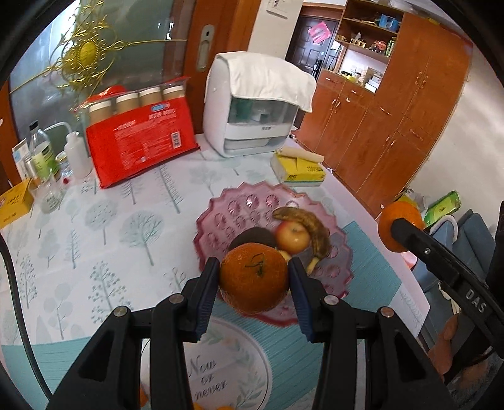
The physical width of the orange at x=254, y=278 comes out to 39 mm.
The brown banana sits 344 mm from the camera.
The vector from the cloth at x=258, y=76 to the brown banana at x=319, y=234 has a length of 377 mm.
